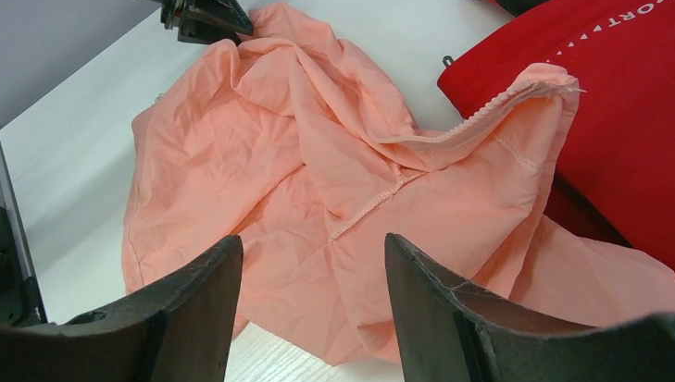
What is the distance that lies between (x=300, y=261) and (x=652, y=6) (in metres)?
0.293

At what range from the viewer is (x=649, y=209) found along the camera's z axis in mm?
213

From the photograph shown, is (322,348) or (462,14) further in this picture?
(462,14)

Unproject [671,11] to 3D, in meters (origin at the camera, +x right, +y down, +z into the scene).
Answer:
(0.203, -0.109, 0.255)

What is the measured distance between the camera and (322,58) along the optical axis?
400mm

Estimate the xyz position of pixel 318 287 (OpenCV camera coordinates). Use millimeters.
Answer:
(-15, 72, 297)

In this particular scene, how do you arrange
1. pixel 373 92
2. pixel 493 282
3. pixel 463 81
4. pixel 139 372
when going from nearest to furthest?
pixel 139 372 → pixel 493 282 → pixel 373 92 → pixel 463 81

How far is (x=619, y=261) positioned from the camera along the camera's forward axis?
20.6 centimetres

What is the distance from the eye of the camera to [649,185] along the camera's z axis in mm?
214

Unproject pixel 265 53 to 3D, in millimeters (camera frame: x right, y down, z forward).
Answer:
(-80, -152, 438)

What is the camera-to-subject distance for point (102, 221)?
46.9 centimetres

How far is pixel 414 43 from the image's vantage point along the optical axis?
47.2 centimetres

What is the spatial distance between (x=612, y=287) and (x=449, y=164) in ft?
0.347

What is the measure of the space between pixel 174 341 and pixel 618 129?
0.847 feet

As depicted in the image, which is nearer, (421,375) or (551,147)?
(421,375)

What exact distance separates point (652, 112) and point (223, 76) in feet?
1.201

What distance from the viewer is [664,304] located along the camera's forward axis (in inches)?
7.64

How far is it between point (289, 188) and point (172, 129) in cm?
15.7

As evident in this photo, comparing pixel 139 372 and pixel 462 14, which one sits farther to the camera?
pixel 462 14

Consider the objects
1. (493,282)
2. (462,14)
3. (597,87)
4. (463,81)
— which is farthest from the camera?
(462,14)

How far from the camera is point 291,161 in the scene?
37.5 cm

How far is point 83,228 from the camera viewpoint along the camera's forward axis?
1.546ft

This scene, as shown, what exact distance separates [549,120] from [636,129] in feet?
0.266
